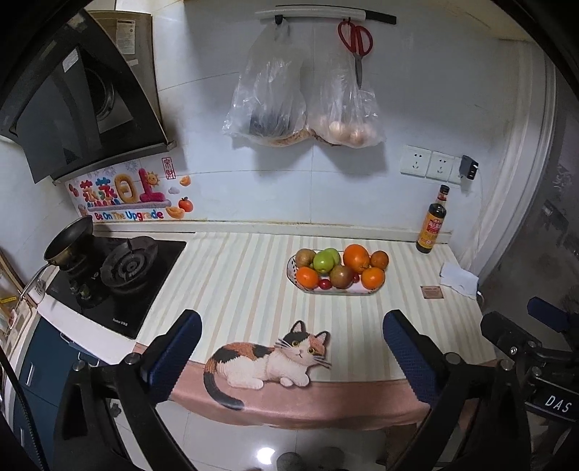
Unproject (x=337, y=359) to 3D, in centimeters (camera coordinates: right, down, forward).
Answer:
(10.1, 24.6, 43.3)

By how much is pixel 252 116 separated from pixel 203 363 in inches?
21.52

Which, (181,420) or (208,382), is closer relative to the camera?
(208,382)

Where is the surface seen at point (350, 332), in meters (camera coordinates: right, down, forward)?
(0.138, 0.202, 0.482)

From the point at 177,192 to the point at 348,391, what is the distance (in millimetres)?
774

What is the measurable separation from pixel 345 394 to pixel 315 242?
0.47 metres

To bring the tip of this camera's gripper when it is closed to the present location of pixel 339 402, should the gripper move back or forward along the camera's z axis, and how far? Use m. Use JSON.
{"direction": "forward", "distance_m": 0.228}

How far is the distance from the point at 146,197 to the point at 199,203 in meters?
0.24

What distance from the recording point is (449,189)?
1.744 ft

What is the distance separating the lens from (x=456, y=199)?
1.957 ft

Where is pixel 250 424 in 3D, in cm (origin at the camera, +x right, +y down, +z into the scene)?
(-10.1, 44.3, 41.5)

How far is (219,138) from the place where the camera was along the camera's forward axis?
556 mm

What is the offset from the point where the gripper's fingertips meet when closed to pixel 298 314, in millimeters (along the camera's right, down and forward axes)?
(17, 131, 397)

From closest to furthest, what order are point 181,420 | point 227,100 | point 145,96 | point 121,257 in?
point 145,96 → point 227,100 → point 121,257 → point 181,420

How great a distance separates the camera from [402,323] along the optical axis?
95 millimetres

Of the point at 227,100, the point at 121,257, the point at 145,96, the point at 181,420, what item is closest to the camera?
the point at 145,96

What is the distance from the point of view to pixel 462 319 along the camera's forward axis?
0.47 m

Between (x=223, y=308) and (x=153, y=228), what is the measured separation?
1.695 ft

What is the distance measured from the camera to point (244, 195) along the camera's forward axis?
2.231 feet

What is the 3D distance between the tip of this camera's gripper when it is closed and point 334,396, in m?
0.37

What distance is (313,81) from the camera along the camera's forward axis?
1.327 feet

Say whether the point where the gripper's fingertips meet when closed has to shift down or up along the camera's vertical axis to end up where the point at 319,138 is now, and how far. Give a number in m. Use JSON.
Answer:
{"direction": "up", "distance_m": 0.307}

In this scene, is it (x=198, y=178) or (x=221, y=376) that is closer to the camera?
(x=221, y=376)

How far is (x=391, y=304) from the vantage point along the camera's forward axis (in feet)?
1.75

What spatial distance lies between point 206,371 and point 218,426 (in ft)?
2.64

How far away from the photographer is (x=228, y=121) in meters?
0.40
